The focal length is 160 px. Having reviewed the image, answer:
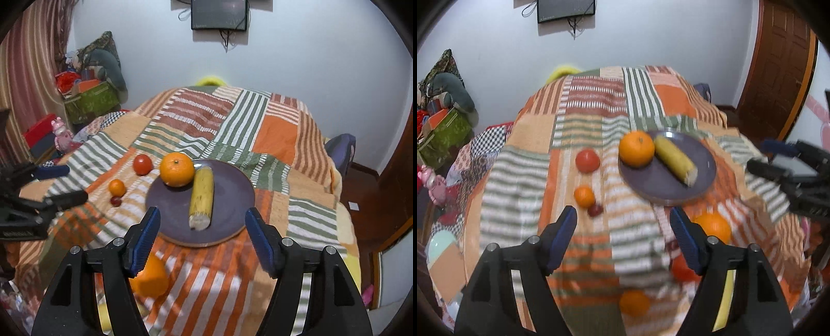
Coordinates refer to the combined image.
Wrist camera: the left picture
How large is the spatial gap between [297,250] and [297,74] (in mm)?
1301

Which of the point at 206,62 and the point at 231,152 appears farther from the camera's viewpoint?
the point at 206,62

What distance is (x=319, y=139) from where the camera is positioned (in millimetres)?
435

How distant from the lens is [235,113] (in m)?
0.471

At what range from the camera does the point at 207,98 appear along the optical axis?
19.07 inches

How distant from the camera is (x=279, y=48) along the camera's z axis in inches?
30.88

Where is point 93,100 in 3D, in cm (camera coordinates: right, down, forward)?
(-96.3, -62.9, 107.5)

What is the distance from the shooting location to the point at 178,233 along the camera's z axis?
226mm

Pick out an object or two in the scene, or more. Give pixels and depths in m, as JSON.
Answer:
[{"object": "small mandarin", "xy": [117, 187], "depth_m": 0.283}, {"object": "big orange", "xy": [177, 169], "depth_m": 0.279}, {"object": "loose orange", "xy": [150, 276], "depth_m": 0.138}, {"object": "dark plum", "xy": [115, 201], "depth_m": 0.273}, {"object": "purple plate", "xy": [232, 206], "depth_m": 0.258}, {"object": "tomato", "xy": [142, 164], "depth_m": 0.332}]

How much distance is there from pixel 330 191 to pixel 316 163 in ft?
0.313

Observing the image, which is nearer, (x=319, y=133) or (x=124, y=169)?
(x=124, y=169)

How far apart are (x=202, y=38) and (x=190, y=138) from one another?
3.364 feet

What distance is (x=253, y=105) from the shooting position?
0.484 meters

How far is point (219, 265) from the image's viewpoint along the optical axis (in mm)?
189

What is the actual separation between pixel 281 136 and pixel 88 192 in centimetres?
50.7

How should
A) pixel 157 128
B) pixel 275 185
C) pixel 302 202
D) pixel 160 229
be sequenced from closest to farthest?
pixel 160 229 → pixel 302 202 → pixel 275 185 → pixel 157 128

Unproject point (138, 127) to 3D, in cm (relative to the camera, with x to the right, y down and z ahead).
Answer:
(-18.7, -12.9, 43.6)

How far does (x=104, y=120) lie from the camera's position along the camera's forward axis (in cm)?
81.6
